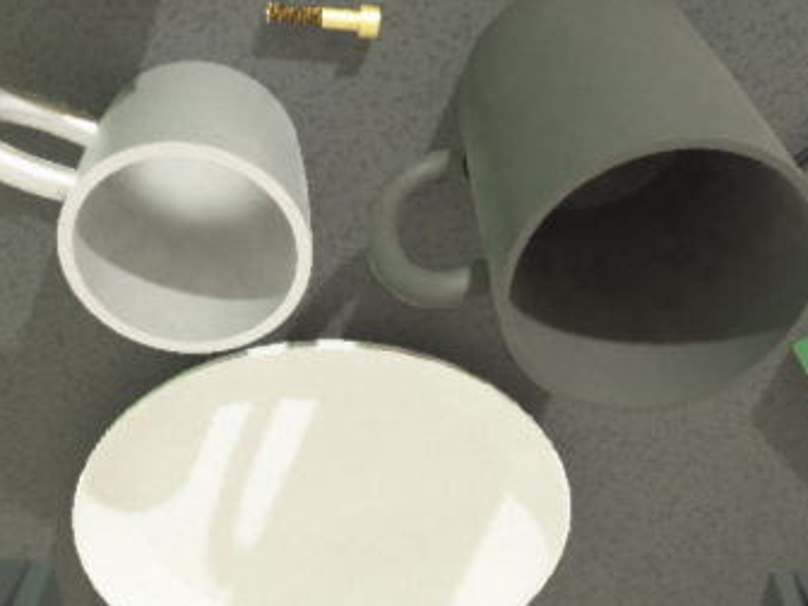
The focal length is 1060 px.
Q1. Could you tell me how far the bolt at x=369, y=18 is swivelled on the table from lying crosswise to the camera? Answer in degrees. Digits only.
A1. 7

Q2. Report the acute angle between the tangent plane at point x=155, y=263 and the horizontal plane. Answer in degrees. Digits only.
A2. 86

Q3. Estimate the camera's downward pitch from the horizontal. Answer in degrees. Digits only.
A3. 54

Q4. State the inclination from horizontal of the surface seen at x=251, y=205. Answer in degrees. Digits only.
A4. 0

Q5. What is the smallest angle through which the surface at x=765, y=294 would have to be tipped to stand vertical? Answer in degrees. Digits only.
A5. 0

